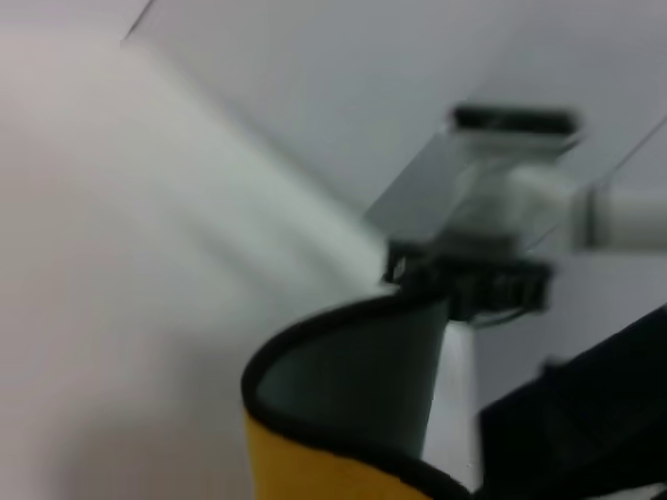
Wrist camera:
I need the actual distance from pixel x=414, y=47 to pixel x=496, y=99, not the on-screen one. Give it in cm. It's about 12.4 cm.
I'm trying to figure out if pixel x=638, y=277 or pixel x=496, y=99 is closer to the camera. Which? pixel x=496, y=99
How far does the camera sit from pixel x=430, y=139? Give it in cm. Somewhere near 82.0 cm.
